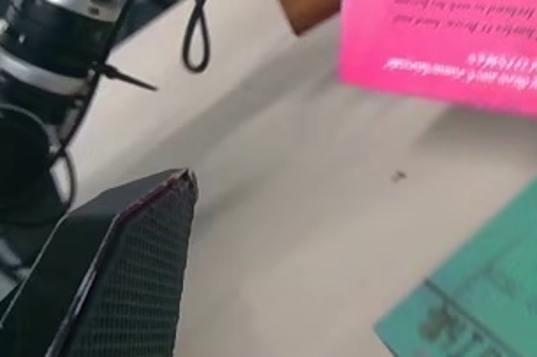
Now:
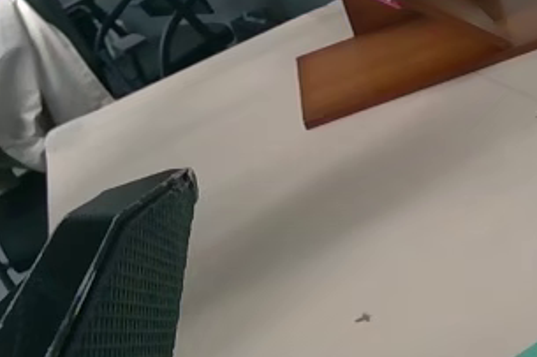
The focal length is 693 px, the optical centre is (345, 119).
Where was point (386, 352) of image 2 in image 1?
[431, 195]
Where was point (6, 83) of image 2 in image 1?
out of view
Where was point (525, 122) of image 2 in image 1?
out of view
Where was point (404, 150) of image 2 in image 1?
hidden
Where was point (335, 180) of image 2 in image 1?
[338, 70]
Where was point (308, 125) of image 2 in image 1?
[298, 32]
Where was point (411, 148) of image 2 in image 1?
hidden
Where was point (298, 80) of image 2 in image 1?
out of view
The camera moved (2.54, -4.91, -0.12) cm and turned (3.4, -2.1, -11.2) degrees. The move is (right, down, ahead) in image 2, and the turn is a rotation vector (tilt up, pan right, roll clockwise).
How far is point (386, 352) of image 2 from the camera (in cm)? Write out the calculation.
In image 1: (431, 195)
Lens distortion: small
With the camera's turn undone = (431, 195) rotated by (-3.4, 2.1, 11.2) degrees = (437, 255)
Shift in y = 255 − 352 = -97 px
Pixels from centre = 255 − 119 = 136 px
Depth = (focal length × move down − pixels from centre × move ahead) ÷ shift = (693 × (-4.91) − 136 × (-0.12)) ÷ (-97) = (-3402.63 − (-16.32)) ÷ (-97) = -3386.31 ÷ (-97) = 34.9 cm
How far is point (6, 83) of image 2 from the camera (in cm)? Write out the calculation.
In image 1: out of view, so can't triangulate
Depth by eye ≈ 155.2 cm
